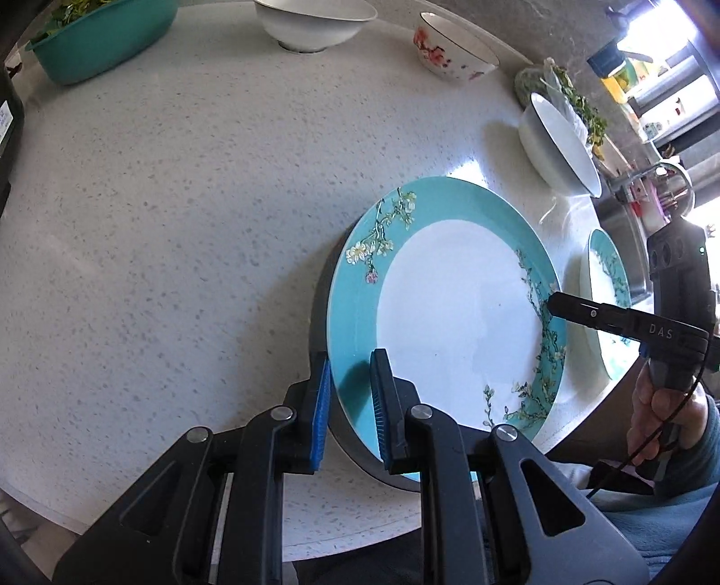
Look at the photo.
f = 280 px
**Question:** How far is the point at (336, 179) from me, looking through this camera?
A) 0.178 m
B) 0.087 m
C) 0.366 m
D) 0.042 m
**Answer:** A)

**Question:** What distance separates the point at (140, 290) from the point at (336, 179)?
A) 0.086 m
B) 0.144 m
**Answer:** B)

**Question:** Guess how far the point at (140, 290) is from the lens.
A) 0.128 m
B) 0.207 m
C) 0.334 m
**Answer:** A)

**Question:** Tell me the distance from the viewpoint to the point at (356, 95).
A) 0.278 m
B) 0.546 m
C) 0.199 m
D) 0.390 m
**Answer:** C)

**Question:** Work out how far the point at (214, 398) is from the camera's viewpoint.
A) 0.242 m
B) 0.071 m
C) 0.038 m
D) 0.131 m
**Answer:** D)

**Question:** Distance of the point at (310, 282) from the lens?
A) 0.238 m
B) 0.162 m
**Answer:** B)

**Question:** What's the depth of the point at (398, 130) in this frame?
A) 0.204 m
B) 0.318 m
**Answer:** A)

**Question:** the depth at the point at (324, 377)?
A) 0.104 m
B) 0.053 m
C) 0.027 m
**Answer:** A)

